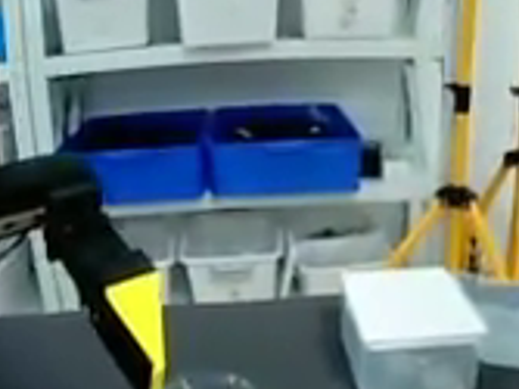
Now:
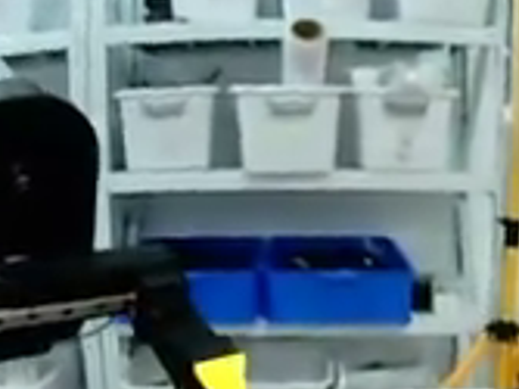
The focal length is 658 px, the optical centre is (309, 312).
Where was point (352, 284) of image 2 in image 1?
[299, 154]
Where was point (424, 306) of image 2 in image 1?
[373, 173]
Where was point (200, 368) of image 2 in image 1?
[112, 292]
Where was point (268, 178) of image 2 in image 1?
[209, 51]
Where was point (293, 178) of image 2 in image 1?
[235, 50]
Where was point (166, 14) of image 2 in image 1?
out of view
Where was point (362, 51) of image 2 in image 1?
out of view
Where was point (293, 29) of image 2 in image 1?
out of view
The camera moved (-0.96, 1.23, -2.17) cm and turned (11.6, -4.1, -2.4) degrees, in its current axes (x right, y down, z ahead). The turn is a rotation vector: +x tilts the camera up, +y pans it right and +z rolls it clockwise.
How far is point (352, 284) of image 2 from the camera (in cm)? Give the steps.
Same point in image 1: (299, 154)
Lens distortion: small
With the camera's turn undone = (299, 154) rotated by (-11.6, 4.1, 2.4) degrees = (350, 291)
Shift in y = 291 - 284 = 7 px, too small to triangulate
Estimated depth ≈ 180.6 cm
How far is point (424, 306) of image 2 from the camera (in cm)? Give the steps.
Same point in image 1: (373, 173)
Lens distortion: small
With the camera's turn undone = (373, 173) rotated by (-11.6, 4.1, 2.4) degrees = (422, 311)
Shift in y = 311 - 306 = 5 px, too small to triangulate
Estimated depth ≈ 198.2 cm
